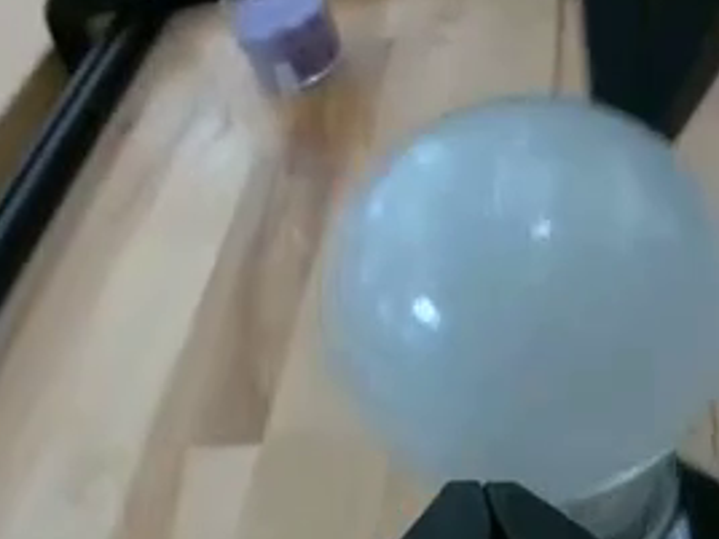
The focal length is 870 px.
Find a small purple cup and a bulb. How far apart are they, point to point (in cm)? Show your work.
Small purple cup: at (274, 1), depth ~ 42.3 cm
Bulb: at (524, 304), depth ~ 10.9 cm
Difference across the image ~ 18.8 cm
Depth difference = 42.3 - 10.9 = 31.4 cm
Total distance = sqrt(difference across the image**2 + depth difference**2) = sqrt(18.8**2 + 31.4**2) = 36.6 cm
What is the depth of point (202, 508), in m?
0.280
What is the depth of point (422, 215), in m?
0.117
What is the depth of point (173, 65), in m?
0.486
